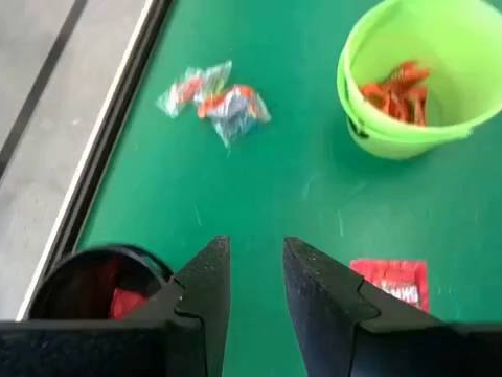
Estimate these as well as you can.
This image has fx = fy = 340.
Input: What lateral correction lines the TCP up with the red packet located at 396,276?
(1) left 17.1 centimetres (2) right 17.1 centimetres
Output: 2
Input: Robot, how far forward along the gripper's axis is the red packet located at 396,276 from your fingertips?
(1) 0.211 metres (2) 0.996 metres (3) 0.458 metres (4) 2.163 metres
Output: 1
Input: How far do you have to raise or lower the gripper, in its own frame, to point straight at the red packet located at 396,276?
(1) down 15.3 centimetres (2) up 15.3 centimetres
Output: 1
